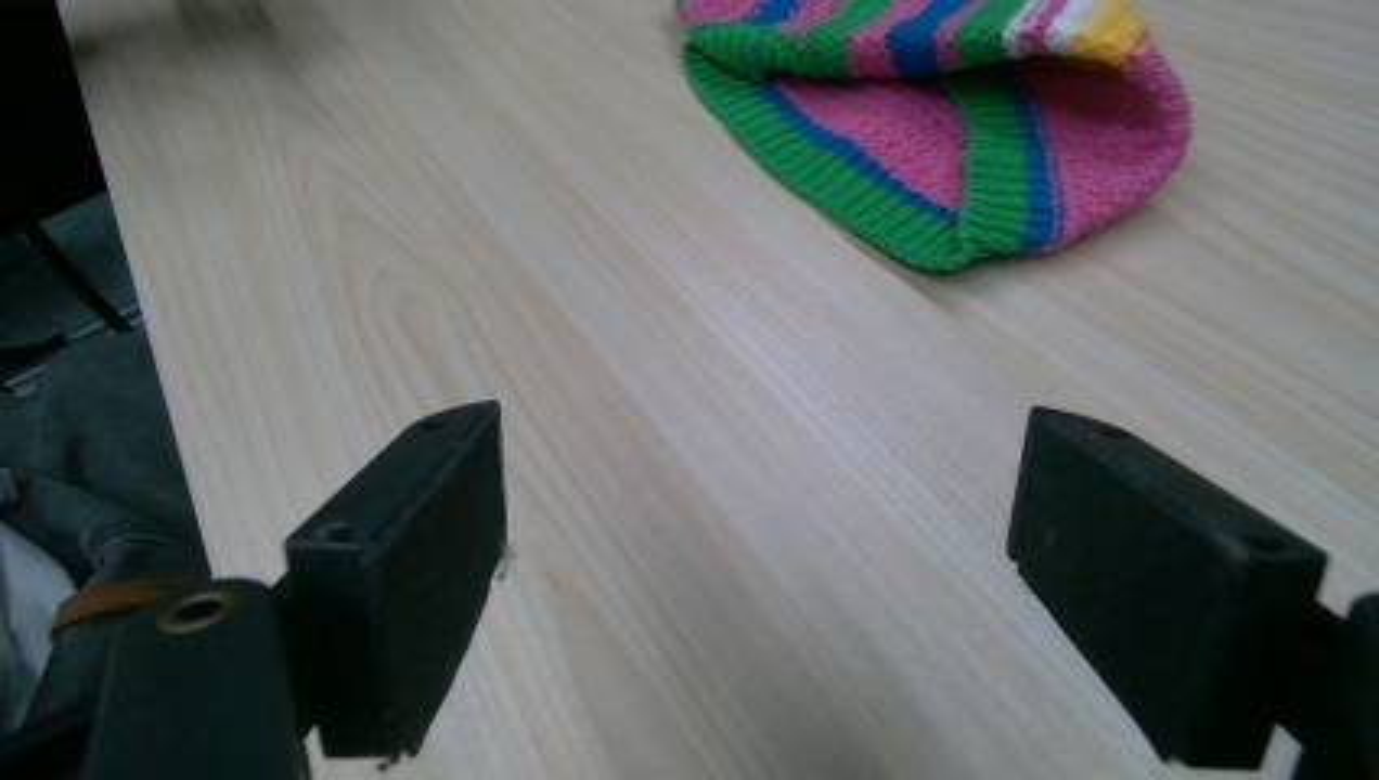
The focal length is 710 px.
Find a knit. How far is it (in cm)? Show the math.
Position in the image: (970, 121)
Endpoints: (736, 134), (1188, 134)
Apparent size = 1188 - 736 = 452 px
Real size ~ 12.3 cm
Distance = focal length * real size / apparent size = 710 * 12.3 / 452 = 19.3 cm
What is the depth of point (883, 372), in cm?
17.2
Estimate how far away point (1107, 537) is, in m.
0.079
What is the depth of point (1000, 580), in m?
0.141
